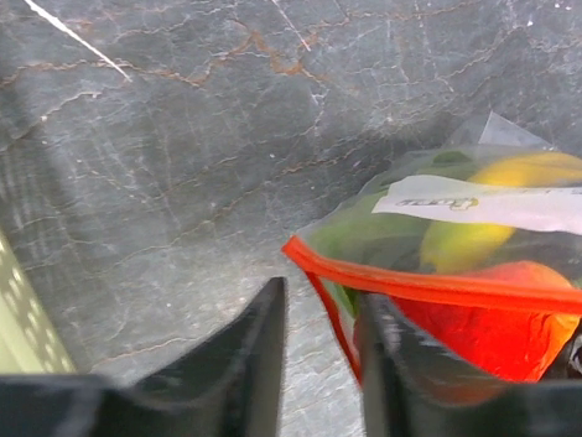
**How much further away from here is pixel <128, 57> than pixel <206, 414>? Use millimetres.**
166

**Please compute the straight-line distance between pixel <393, 45> and pixel <315, 84>. Use millimetres.**
53

**From this vantage point, how far off is pixel <156, 411>? Use millimetres.**
42

**Is pixel <393, 45> more in the foreground than pixel <29, 92>?**
no

**So how far away from us is pixel <315, 84> in this picture? Use millimetres.**
253

**Camera distance of pixel <235, 188>? Use millimetres.**
248

**distance pixel <29, 92> and pixel <128, 57>
Use millimetres.**
42

**For the log: distance between pixel <156, 411> and pixel <235, 188>? Use millimetres.**
209

